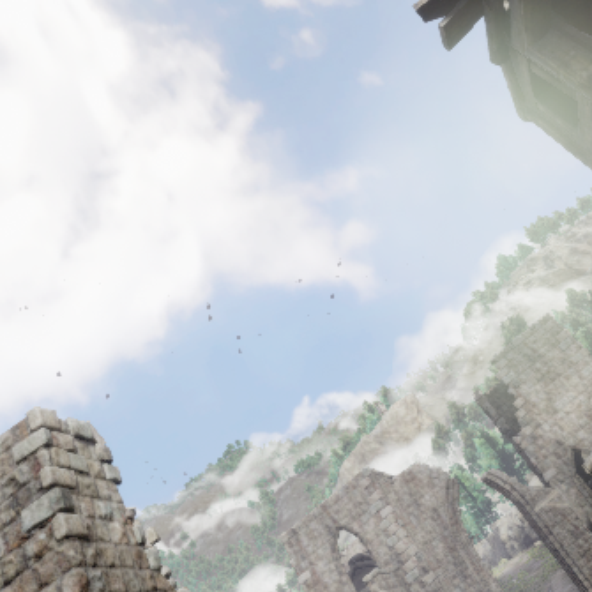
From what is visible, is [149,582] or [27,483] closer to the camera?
[27,483]

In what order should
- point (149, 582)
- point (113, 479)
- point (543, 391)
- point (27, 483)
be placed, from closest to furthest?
1. point (27, 483)
2. point (149, 582)
3. point (113, 479)
4. point (543, 391)

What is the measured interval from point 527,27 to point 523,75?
149cm

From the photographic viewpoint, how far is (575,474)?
29111mm

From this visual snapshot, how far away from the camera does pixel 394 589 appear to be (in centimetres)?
2796

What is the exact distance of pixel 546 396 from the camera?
30623 mm

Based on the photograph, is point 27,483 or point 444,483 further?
point 444,483

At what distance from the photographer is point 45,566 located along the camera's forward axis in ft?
32.7

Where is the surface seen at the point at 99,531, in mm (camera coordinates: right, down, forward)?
(-3358, 3882, 10951)

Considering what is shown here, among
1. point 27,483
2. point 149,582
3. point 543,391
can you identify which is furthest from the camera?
point 543,391

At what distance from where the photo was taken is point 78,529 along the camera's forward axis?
10318 mm

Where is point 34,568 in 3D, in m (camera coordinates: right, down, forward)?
(-4.05, 4.06, 10.02)

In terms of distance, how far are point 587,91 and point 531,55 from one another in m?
1.08

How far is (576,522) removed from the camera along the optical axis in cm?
2853

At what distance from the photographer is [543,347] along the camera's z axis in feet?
103

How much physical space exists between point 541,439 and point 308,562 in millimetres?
13613

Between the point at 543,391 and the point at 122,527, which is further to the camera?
the point at 543,391

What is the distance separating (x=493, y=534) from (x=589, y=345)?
28201 millimetres

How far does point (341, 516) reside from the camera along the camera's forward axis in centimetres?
3242

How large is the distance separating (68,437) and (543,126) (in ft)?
34.7

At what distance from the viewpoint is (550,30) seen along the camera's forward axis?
7600mm

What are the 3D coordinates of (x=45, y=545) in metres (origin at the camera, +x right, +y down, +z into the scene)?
(-3.95, 3.77, 10.11)

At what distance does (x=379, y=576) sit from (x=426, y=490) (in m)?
5.84
